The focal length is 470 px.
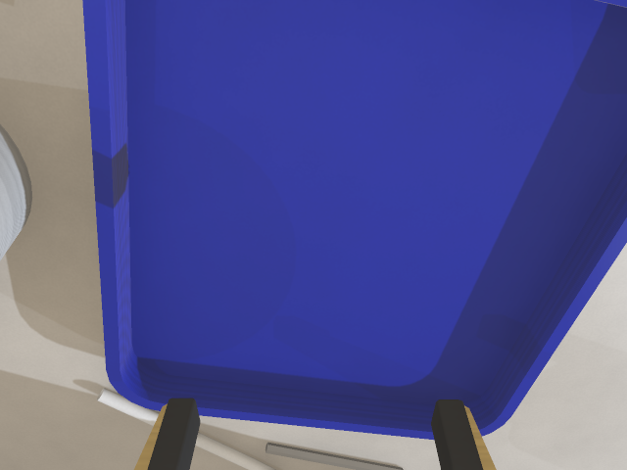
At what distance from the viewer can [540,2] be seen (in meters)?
0.109

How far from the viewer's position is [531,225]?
14.2 centimetres

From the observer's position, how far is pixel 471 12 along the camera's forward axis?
0.110 meters

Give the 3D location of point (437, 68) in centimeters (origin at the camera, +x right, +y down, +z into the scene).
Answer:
(3.1, -4.2, 11.7)

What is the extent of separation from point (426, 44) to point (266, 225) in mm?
66

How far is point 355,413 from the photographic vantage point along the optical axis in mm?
177

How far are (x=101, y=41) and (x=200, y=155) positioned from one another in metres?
0.037

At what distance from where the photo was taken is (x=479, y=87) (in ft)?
0.392

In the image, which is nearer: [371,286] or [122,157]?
[122,157]

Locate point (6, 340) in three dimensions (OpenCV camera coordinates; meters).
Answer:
(-0.111, 0.038, 0.168)

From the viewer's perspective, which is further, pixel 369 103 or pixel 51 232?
pixel 51 232

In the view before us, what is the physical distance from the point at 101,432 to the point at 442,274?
157mm

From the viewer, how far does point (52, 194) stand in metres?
0.137

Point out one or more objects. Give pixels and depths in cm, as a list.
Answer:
- tray (374, 192): 13.5 cm

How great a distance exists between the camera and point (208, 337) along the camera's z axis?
0.165 m

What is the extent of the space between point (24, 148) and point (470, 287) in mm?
142

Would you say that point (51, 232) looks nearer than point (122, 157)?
No

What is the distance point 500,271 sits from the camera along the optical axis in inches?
5.97
